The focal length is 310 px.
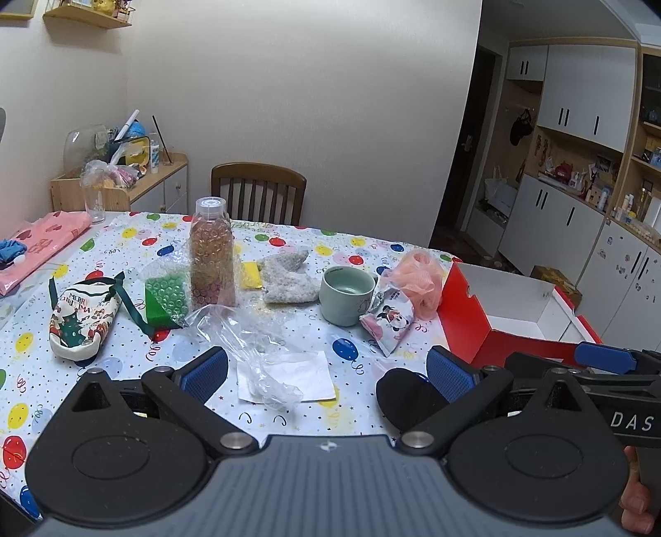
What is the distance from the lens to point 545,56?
1614 millimetres

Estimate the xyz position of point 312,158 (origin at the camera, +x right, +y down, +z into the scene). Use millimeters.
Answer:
(-67, -522, 1316)

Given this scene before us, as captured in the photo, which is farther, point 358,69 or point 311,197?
point 311,197

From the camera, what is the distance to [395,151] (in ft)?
4.37

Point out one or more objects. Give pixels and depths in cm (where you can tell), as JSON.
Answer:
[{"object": "crinkled clear plastic bag", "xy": [248, 338]}, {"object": "glossy balloon-print plastic cloth", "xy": [289, 417], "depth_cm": 33.6}, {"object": "matt white paper napkin", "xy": [305, 378], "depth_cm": 38.6}]

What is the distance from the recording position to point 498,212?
2.64 m

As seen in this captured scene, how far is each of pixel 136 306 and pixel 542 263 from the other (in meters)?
2.47

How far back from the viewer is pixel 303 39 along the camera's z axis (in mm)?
1032

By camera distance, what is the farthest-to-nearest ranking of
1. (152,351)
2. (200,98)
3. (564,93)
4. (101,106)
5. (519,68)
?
(519,68), (564,93), (200,98), (101,106), (152,351)

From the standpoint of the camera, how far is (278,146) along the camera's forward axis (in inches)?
50.13

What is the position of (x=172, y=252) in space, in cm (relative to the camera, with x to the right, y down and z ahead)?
(-33.4, -4.9, 60.4)

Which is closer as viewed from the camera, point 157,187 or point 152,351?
point 152,351

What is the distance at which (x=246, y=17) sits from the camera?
94.6 centimetres

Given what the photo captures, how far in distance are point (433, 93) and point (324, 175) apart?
2.139 feet

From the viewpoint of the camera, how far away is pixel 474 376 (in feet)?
0.30

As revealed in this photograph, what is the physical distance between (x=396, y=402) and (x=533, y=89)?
316.9 centimetres

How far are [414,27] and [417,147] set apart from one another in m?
0.60

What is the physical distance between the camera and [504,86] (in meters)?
2.28
